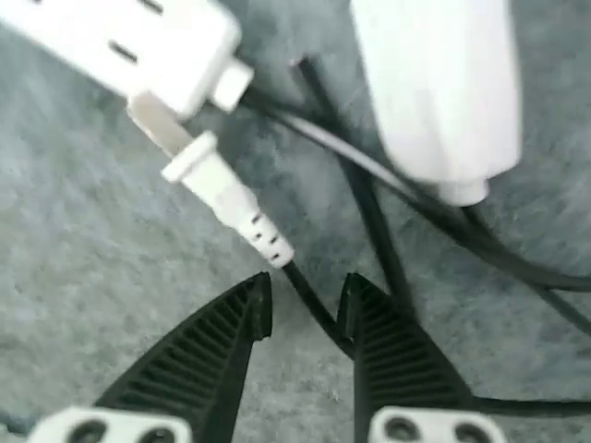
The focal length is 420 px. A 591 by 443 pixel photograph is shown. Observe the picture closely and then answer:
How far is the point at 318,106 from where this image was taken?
4.42 inches

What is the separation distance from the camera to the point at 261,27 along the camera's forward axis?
110 mm

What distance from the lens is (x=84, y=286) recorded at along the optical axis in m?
0.126

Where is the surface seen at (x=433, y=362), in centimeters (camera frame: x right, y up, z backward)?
(2.8, -3.1, -9.2)

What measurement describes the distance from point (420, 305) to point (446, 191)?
0.044 metres

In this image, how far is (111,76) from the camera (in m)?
0.093

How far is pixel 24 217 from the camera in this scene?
12.0 cm

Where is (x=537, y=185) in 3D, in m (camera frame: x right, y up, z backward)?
(0.069, 0.011, -0.123)

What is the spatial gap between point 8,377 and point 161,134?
101 mm

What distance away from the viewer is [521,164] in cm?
12.1

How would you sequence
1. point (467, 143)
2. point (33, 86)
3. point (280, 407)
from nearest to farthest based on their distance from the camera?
point (467, 143)
point (33, 86)
point (280, 407)

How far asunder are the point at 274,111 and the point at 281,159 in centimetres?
1.4

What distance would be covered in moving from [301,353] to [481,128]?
8.6 centimetres

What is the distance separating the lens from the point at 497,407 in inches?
5.42

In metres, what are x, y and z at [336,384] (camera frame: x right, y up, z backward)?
(0.011, -0.053, -0.137)

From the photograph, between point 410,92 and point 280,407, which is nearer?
point 410,92

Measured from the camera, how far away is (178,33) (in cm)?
9.2

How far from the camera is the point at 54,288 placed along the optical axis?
12.6 cm

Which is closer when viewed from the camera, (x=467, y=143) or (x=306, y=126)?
(x=467, y=143)

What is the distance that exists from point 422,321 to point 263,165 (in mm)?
70

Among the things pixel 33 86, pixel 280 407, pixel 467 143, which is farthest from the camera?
pixel 280 407

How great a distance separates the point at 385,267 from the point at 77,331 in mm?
97
